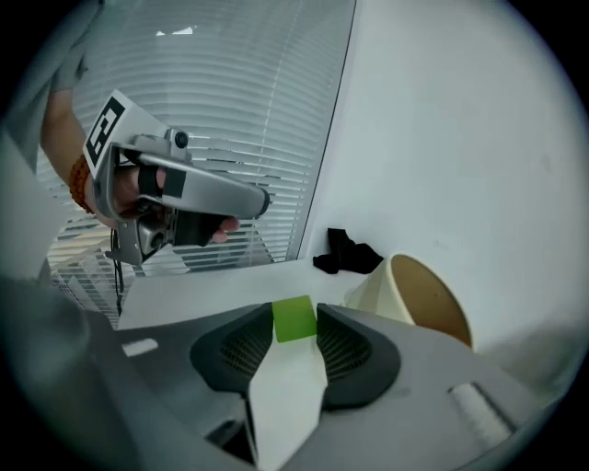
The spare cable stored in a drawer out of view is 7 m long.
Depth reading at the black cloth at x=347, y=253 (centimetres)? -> 49.5
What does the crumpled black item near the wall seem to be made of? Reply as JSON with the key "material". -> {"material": "fabric"}
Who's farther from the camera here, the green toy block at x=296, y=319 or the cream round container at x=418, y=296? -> cream round container
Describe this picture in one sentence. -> A wide-angle view from a gripper shows its black-padded jaws around a green-topped item, with a cream container and a black cloth-like item on a white surface, and a person's hand holding another device near window blinds.
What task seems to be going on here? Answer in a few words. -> Gripping a small block
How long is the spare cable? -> The spare cable is 7 m long.
